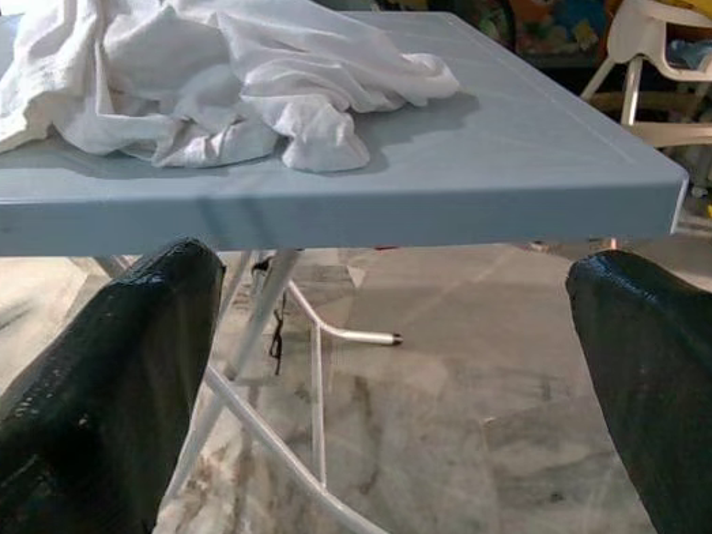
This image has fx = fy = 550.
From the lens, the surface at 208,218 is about 0.353 meters away.
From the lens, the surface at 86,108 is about 0.375 meters away.
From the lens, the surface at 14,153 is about 0.401 meters away.
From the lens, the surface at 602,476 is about 1.007 meters away.
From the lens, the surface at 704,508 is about 0.067 meters away.
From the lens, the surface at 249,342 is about 0.715 meters away.
